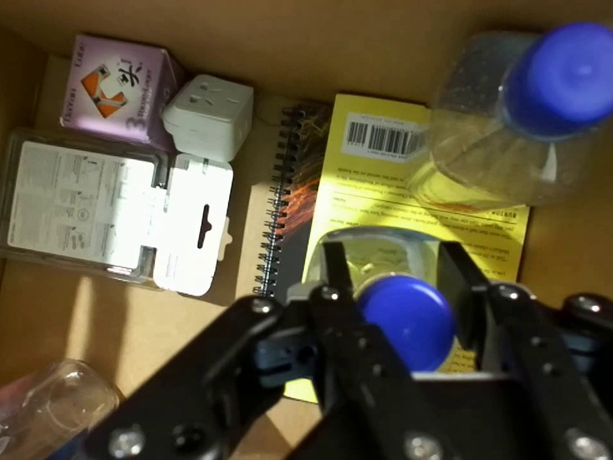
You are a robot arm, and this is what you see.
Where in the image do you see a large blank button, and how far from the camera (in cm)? no large blank button in view
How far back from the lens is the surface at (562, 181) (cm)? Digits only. 17.4
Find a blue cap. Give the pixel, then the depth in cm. (407, 322), 14.0 cm
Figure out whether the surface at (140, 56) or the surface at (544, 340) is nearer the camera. surface at (544, 340)
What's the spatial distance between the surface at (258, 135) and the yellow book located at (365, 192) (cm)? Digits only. 9.6
